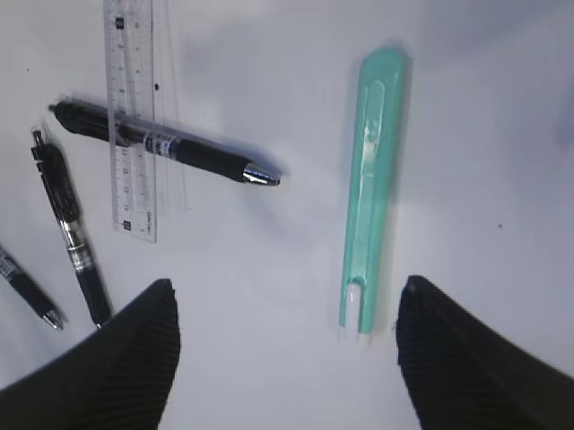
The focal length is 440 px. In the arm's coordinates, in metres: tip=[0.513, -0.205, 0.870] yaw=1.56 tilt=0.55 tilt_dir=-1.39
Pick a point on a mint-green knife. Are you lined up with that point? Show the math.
Mint-green knife: at (373, 184)
Where the gripper would land: (371, 187)
Gap right in the image ≈ 0.001 m
Gap up in the image ≈ 0.001 m
Image right, in the arm's axes = (cos(yaw), sin(yaw)) = (cos(1.56), sin(1.56)) = (0.011, 1.000)
Image up, in the arm's axes = (-sin(yaw), cos(yaw)) = (-1.000, 0.011)
Move = gap right × image right + gap up × image up = 0.001 × (0.011, 1.000) + 0.001 × (-1.000, 0.011) = (-0.001, 0.001) m
Goal = tip + move = (0.513, -0.205) + (-0.001, 0.001) = (0.512, -0.204) m
Length of the move = √((-0.001)² + 0.001²) = 0.001 m
Lined up (within 0.02 m)? 0.001 < 0.02, so yes
